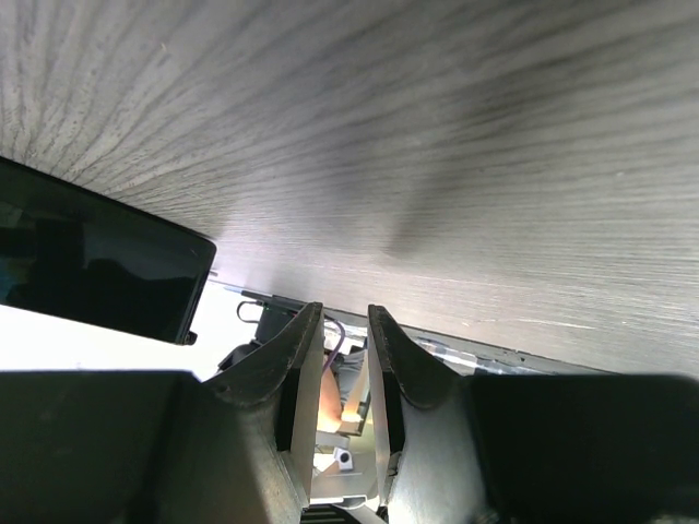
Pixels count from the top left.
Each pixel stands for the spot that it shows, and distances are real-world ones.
Tell me the distance between the point at (421, 178) and the point at (155, 72).
4.2 cm
What's the distance to the point at (421, 178) from the camera position?
6.8 cm
What depth does the camera see the point at (201, 149) at?
8.4 cm
